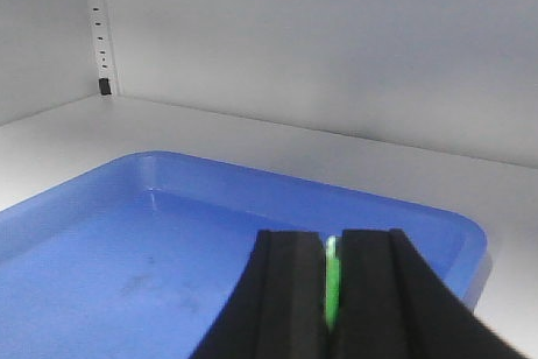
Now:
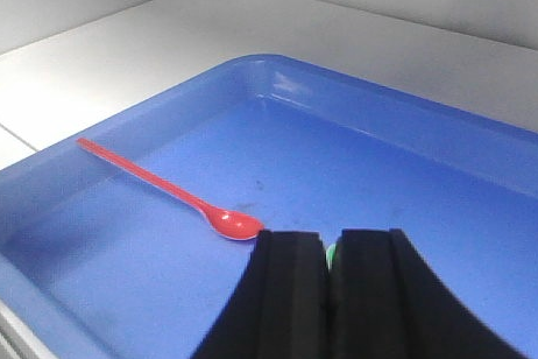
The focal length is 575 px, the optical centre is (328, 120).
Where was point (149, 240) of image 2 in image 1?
[46, 315]
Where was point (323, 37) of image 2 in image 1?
[205, 139]
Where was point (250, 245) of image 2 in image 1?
[146, 308]
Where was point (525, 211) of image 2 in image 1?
hidden
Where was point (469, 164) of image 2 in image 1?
[335, 229]
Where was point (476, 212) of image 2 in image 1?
hidden
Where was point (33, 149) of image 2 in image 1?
out of view
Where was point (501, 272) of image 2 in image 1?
hidden
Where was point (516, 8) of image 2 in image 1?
[368, 109]
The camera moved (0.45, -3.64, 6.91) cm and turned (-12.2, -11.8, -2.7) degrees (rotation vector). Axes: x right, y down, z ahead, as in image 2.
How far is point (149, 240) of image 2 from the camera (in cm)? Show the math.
Same point in image 1: (46, 315)
Lens distortion: small
Corrected for the turn = (46, 315) rotated by (12.2, 11.8, 2.7) degrees = (185, 167)
Parallax in y = 167 - 240 = -73 px
Pixels from centre = 167 - 120 = 47 px
Depth = (focal length * move down - pixels from centre * move ahead) / parallax = (575 * (-3.64) - 47 * 6.91) / (-73) = (-2093 - 324.77) / (-73) = -2417.77 / (-73) = 33.1 cm
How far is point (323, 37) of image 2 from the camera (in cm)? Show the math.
Same point in image 1: (205, 139)
Lens distortion: small
Corrected for the turn = (205, 139) rotated by (12.2, 11.8, 2.7) degrees = (327, 13)
Parallax in y = 13 - 37 = -24 px
Pixels from centre = 13 - 120 = -107 px
Depth = (focal length * move down - pixels from centre * move ahead) / parallax = (575 * (-3.64) - (-107) * 6.91) / (-24) = (-2093 - (-739.37)) / (-24) = -1353.63 / (-24) = 56.4 cm
